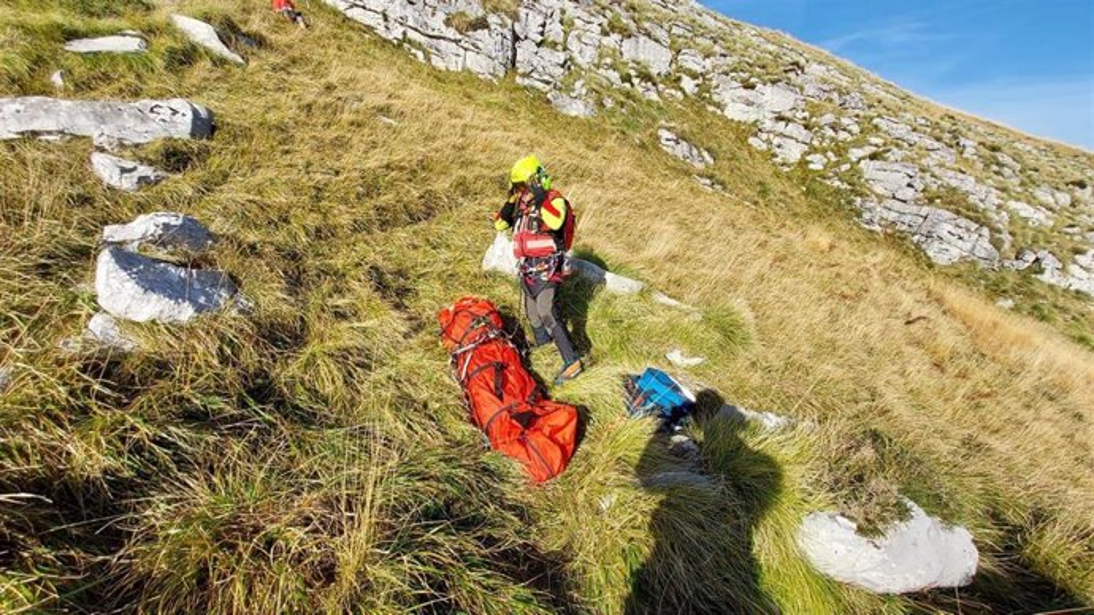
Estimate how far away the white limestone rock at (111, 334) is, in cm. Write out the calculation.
Endpoints: (89, 320), (135, 347)
Real size ≈ 39.7 cm
Size in pixels = √((135 − 89)² + (347 − 320)²) = 53 px
Focal length ≈ 460 px
Distance = focal length × real size / size in pixels = 460 × 39.7 / 53 = 344.6 cm
